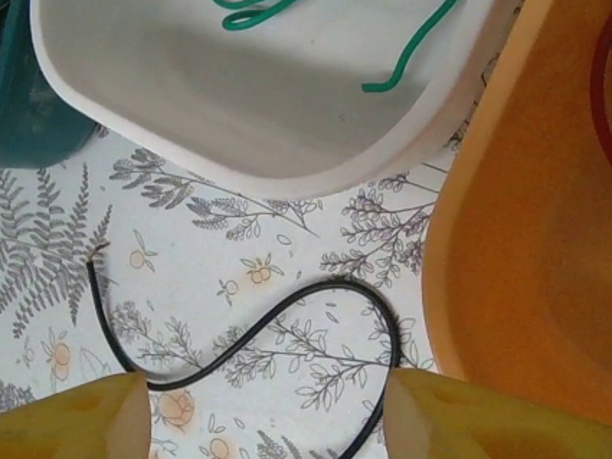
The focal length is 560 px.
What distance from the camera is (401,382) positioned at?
88mm

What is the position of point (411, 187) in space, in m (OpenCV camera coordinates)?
(0.036, -0.015, 0.196)

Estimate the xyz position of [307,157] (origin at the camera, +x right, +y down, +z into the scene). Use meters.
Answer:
(0.000, -0.027, 0.209)

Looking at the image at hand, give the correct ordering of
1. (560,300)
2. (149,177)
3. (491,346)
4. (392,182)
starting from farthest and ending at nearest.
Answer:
(149,177)
(392,182)
(560,300)
(491,346)

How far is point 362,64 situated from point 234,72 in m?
0.06

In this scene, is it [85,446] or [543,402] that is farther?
[543,402]

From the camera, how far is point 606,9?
151mm

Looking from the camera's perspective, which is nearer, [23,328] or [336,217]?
[336,217]

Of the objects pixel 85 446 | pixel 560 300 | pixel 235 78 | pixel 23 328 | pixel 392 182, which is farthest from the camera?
pixel 23 328

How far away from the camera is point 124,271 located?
0.25 meters

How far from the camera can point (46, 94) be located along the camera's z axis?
0.22 m

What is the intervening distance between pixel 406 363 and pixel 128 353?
4.95 inches

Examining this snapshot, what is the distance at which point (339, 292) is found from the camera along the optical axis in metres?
0.21

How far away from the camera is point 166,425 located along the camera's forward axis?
0.788ft

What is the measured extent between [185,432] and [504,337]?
143 millimetres

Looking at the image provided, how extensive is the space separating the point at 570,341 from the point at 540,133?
6.4cm

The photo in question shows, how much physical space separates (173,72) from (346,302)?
0.395 feet

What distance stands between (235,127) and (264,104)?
0.01 meters

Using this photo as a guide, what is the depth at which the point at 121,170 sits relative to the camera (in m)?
0.26

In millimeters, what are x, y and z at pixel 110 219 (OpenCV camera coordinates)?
(-92, -5, 258)

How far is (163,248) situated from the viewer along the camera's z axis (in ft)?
0.80

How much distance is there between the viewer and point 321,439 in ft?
0.69

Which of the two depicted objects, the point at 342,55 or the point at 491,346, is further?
the point at 342,55
